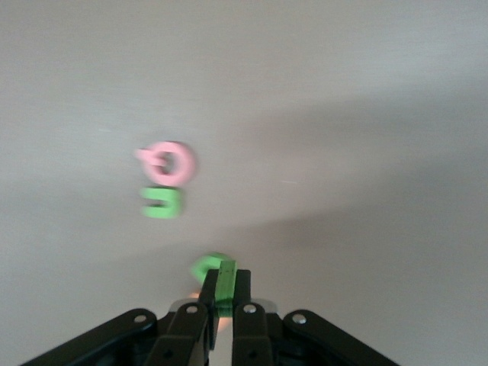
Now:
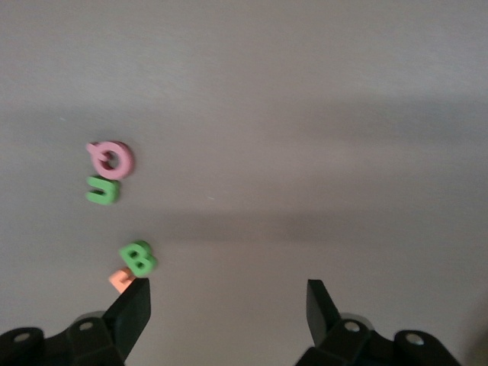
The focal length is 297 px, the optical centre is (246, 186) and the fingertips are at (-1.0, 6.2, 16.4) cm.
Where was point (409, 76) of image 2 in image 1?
out of view
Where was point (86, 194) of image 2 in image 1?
[145, 209]
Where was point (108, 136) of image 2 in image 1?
[159, 137]
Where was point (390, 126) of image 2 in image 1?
out of view
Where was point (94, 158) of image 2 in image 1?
[147, 165]
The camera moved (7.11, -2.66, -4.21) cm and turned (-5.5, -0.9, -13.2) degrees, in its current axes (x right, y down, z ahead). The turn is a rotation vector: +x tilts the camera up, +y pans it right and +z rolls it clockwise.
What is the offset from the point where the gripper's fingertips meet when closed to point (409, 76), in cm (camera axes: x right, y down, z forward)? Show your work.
Match in image 1: out of view, so can't triangulate
Depth by eye ≈ 21.8 cm
Right of the camera ≈ 12.1 cm
Down from the camera ≈ -8.2 cm
From the fingertips = (right, down, depth) − fingertips = (12.1, -8.2, 21.8) − (-1.0, 6.2, 16.4) = (13.1, -14.4, 5.4) cm
Would the fingertips close on that exact spot? no
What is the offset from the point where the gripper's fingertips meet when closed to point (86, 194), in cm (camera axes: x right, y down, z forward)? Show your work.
Match in image 1: (145, 209)
Lens distortion: small
With the camera's turn undone = (145, 209) rotated by (5.5, 0.9, 13.2) degrees = (151, 158)
Disparity in x = 151 − 86 = 65 px
Pixels from centre = 151 − 246 = -95 px
Depth = (focal length × move right − pixels from centre × move ahead) ÷ disparity = (297 × 7.11 − (-95) × (-4.21)) ÷ 65 = (2111.67 − 399.95) ÷ 65 = 1711.72 ÷ 65 = 26.3 cm
Right of the camera = (x − centre x) × depth ÷ focal length = (86 − 246) × 26.3 ÷ 297 = -14.2 cm
Down from the camera = (y − centre y) × depth ÷ focal length = (194 − 186) × 26.3 ÷ 297 = 0.7 cm
From the fingertips = (right, down, depth) − fingertips = (-14.2, 0.7, 26.3) − (-1.0, 6.2, 16.4) = (-13.2, -5.5, 9.9) cm
Would the fingertips close on that exact spot? no
